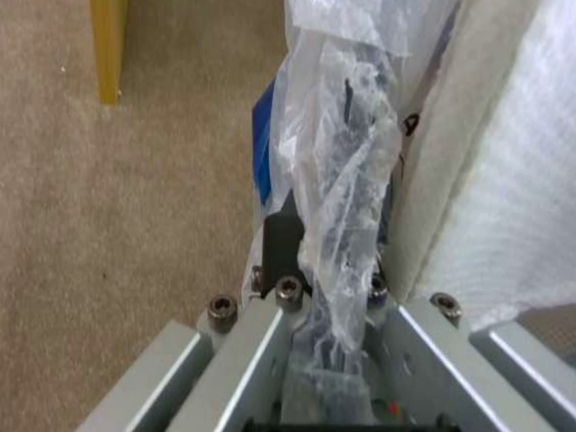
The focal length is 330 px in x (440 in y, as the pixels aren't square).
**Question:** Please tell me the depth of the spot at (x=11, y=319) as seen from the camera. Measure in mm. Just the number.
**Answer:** 352

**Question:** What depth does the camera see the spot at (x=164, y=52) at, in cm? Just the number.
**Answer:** 59.4

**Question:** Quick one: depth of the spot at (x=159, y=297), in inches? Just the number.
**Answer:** 16.4

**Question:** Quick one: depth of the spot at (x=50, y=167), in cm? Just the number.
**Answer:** 43.5

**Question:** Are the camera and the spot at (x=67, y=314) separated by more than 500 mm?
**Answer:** no

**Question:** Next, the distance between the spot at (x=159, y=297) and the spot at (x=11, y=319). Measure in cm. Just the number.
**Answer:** 15.5

